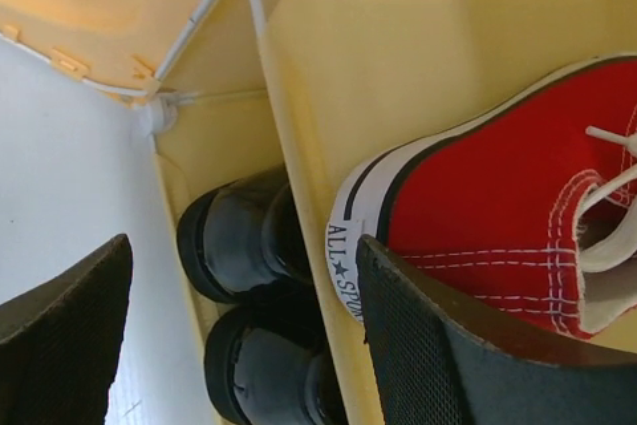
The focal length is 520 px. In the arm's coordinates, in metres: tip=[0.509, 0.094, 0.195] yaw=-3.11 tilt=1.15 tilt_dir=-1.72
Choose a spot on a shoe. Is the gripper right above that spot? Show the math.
Shoe: at (240, 242)
Going straight down, the gripper lands at: (132, 278)
Error right in the picture ≈ 0.038 m
Error up in the picture ≈ 0.014 m
Picture right, in the arm's axes = (cos(yaw), sin(yaw)) = (cos(-3.11), sin(-3.11)) = (-1.000, -0.032)
Picture up, in the arm's axes = (-sin(yaw), cos(yaw)) = (0.032, -1.000)
Move = error right × picture right + error up × picture up = 0.038 × (-1.000, -0.032) + 0.014 × (0.032, -1.000) = (-0.038, -0.015) m
New position = tip + move = (0.509, 0.094) + (-0.038, -0.015) = (0.471, 0.079) m
Distance to move = √((-0.038)² + (-0.015)²) = 0.041 m
Lined up (within 0.02 m)? 0.041 ≥ 0.02, so no
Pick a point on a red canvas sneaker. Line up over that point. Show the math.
Red canvas sneaker: at (535, 206)
Going straight down, the gripper lands at: (132, 278)
Error right in the picture ≈ 0.071 m
Error up in the picture ≈ 0.009 m
Picture right, in the arm's axes = (cos(yaw), sin(yaw)) = (cos(-3.11), sin(-3.11)) = (-1.000, -0.032)
Picture up, in the arm's axes = (-sin(yaw), cos(yaw)) = (0.032, -1.000)
Move = error right × picture right + error up × picture up = 0.071 × (-1.000, -0.032) + 0.009 × (0.032, -1.000) = (-0.071, -0.011) m
New position = tip + move = (0.509, 0.094) + (-0.071, -0.011) = (0.438, 0.083) m
Distance to move = √((-0.071)² + (-0.011)²) = 0.072 m
Lined up to begin with (within 0.02 m)? 0.072 ≥ 0.02, so no
